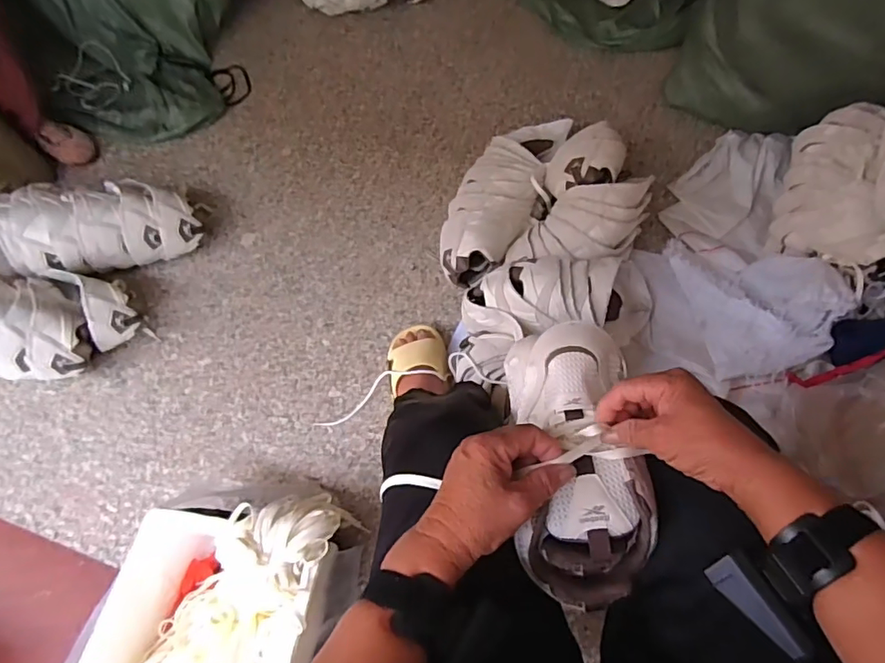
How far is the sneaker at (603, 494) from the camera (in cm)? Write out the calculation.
Edge pixels: (574, 321), (591, 610)
Real size parallel to the image plane ≈ 24.6 cm
Size in pixels = √((591 - 574)² + (610 - 321)²) = 289 px
Focal length ≈ 530 px
Depth = focal length · real size / size in pixels = 530 · 24.6 / 289 = 45.1 cm
